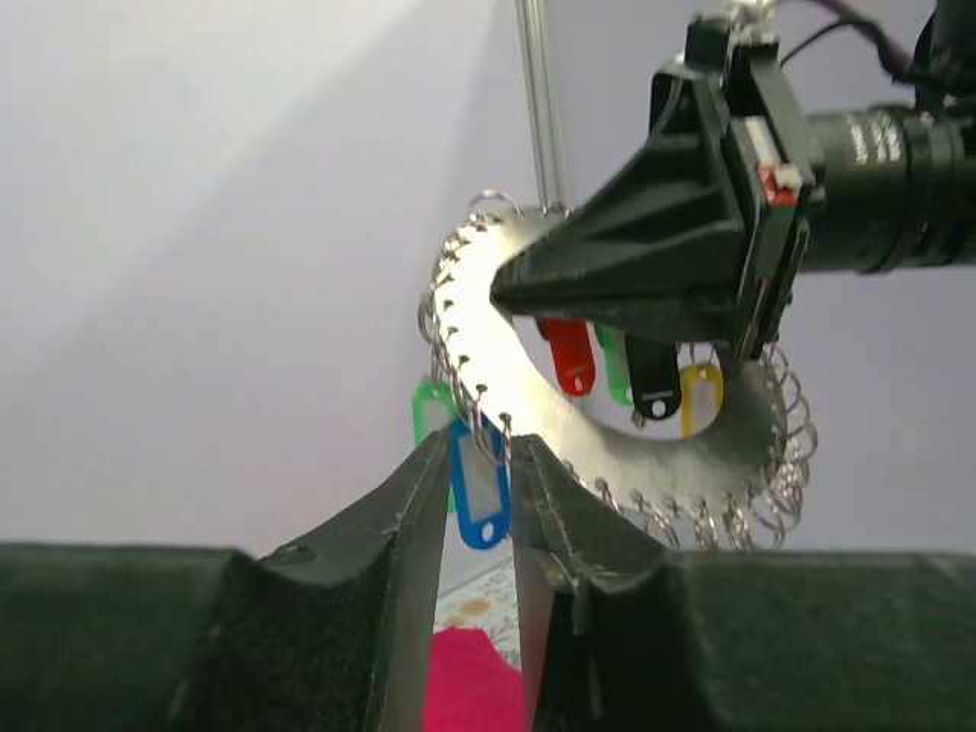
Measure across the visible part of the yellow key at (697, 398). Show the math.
True size ≈ 1.4 cm
Edges: (683, 398), (722, 400)
Size in pixels = √((722 - 683)² + (400 - 398)²) = 39 px
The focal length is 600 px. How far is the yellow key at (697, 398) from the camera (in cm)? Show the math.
Distance from the camera = focal length × true size / size in pixels = 600 × 1.4 / 39 = 21.5 cm
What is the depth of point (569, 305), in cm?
19.9
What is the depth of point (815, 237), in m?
0.198
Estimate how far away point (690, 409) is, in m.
0.222
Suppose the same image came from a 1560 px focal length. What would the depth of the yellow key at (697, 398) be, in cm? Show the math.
Distance from the camera = focal length × true size / size in pixels = 1560 × 1.4 / 39 = 56.0 cm
